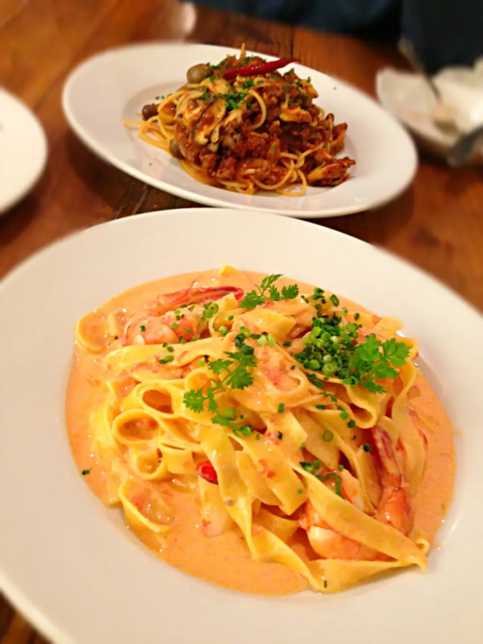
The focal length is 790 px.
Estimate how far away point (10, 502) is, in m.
0.486
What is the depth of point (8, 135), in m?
0.458
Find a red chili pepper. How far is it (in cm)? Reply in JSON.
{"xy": [258, 68], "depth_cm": 59.7}
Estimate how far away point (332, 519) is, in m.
0.552
